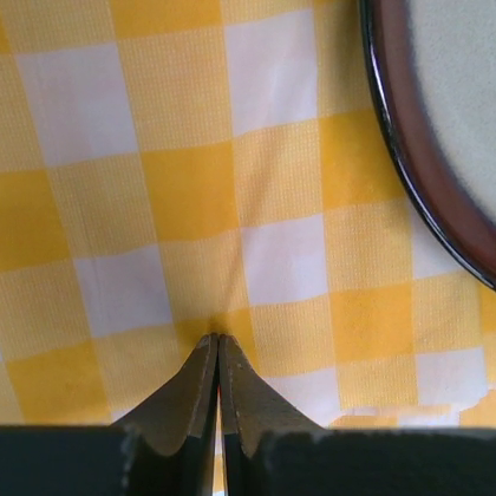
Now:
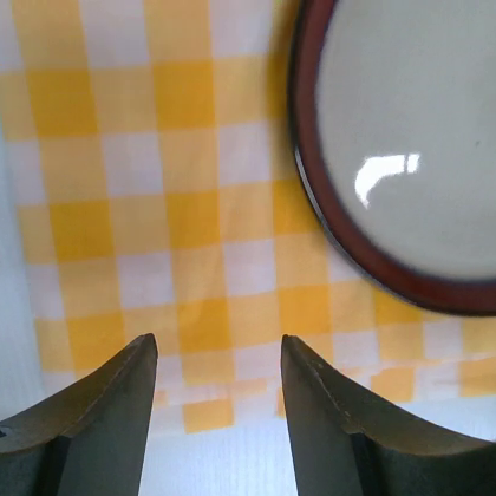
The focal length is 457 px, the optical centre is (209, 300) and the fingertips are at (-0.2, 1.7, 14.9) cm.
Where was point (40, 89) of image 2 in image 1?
out of view
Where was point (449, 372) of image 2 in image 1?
out of view
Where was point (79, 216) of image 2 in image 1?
[1, 200]
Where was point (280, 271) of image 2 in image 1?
[335, 264]
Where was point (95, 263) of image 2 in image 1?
[37, 273]
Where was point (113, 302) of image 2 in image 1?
[77, 330]
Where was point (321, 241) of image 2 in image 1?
[404, 214]
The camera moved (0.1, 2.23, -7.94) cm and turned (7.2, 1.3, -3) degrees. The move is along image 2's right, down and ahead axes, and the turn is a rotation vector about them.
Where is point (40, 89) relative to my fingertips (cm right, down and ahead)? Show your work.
Match in image 1: out of view, so can't triangulate
Depth ≈ 18.3 cm
Right of the camera ≈ -6.8 cm
Down from the camera ≈ -8.6 cm
Offset = (right, down, depth) - fingertips = (-6.8, -8.6, 18.3) - (-0.2, 1.7, 14.9) = (-6.6, -10.3, 3.4) cm
Would closing now pinch that exact spot? no
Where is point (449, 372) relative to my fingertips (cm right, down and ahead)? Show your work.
Match in image 1: out of view, so can't triangulate
Depth ≈ 24.2 cm
Right of the camera ≈ 13.0 cm
Down from the camera ≈ 3.9 cm
Offset = (right, down, depth) - fingertips = (13.0, 3.9, 24.2) - (-0.2, 1.7, 14.9) = (13.2, 2.2, 9.3) cm
Would closing now pinch that exact spot? no
